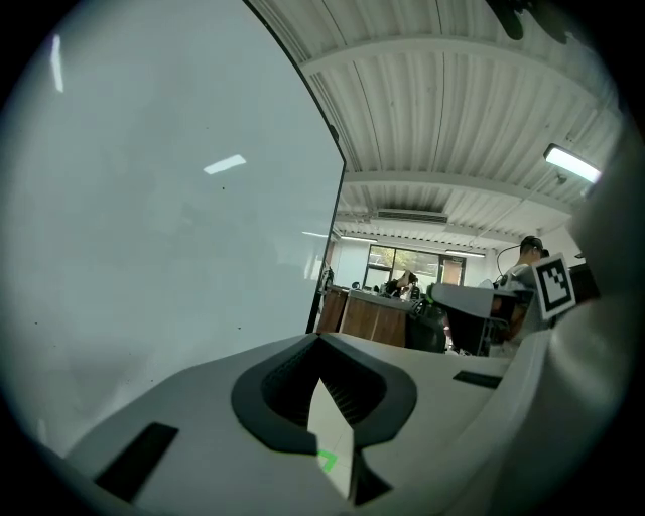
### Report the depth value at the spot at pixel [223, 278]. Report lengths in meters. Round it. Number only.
0.23

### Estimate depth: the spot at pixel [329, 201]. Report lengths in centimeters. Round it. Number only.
53

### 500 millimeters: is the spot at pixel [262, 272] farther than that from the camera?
No.

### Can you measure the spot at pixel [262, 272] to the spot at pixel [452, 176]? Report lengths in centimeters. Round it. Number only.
270

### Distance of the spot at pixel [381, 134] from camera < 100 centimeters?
No.

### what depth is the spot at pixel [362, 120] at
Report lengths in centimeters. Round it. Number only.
136

